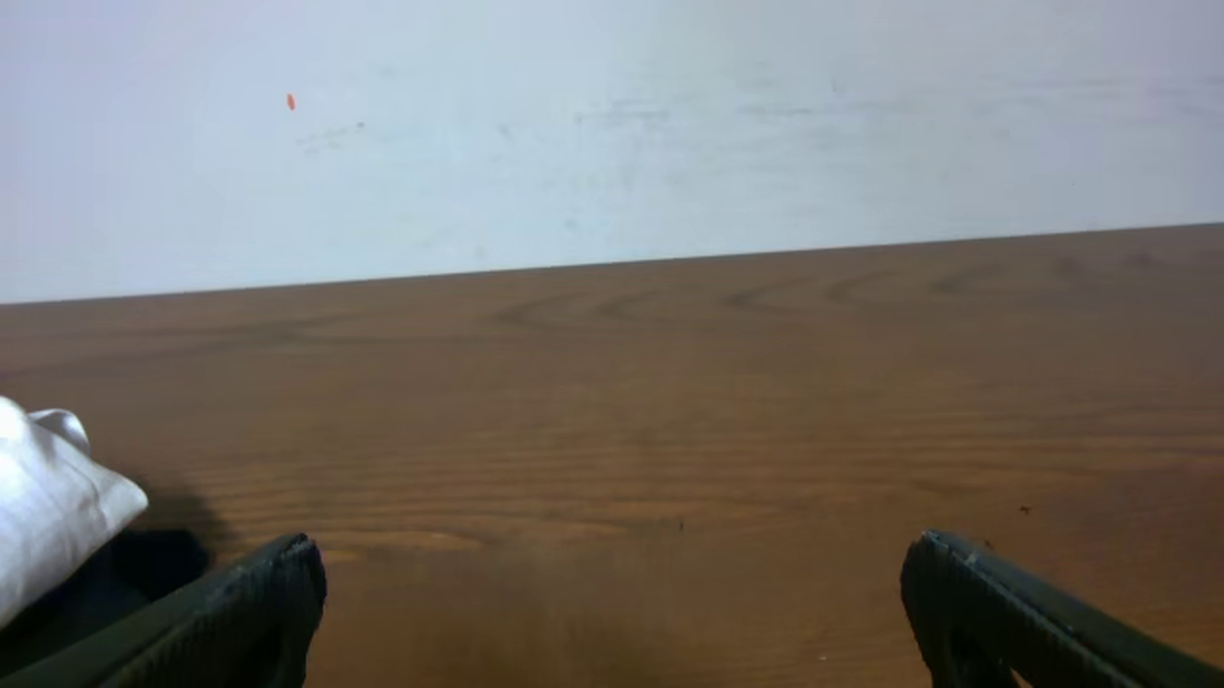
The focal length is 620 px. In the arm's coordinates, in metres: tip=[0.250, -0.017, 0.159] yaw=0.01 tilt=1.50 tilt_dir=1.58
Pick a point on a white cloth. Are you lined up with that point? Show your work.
White cloth: pixel (69, 503)
Going straight down, the gripper lands: below the picture
Offset right in the picture ≈ -0.196 m
Offset up in the picture ≈ 0.097 m
Picture right, in the arm's axes = (cos(yaw), sin(yaw)) = (cos(0.01), sin(0.01)) = (1.000, 0.010)
Picture up, in the arm's axes = (-sin(yaw), cos(yaw)) = (-0.010, 1.000)
Move = offset right * picture right + offset up * picture up = -0.196 * (1.000, 0.010) + 0.097 * (-0.010, 1.000) = (-0.197, 0.095) m
Goal = tip + move = (0.250, -0.017) + (-0.197, 0.095) = (0.053, 0.078) m
Distance to move = sqrt((-0.197)^2 + 0.095^2) = 0.219 m
Lined up (within 0.02 m)? 0.219 >= 0.02, so no
